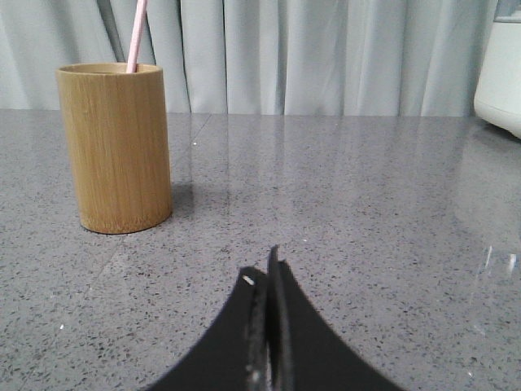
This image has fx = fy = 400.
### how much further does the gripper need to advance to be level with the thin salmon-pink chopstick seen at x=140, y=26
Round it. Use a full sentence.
Moving straight along its axis, the tool tip reaches the level of the thin salmon-pink chopstick seen at x=140, y=26 after 11 inches.

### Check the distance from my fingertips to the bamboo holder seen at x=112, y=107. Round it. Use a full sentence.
Distance from the claw tips to the bamboo holder seen at x=112, y=107 is estimated at 9 inches.

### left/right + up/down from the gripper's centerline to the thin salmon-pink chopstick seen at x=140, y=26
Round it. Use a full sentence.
The planar move that aligns the end effector with the thin salmon-pink chopstick seen at x=140, y=26 is 4 inches to the left and 3 inches up.

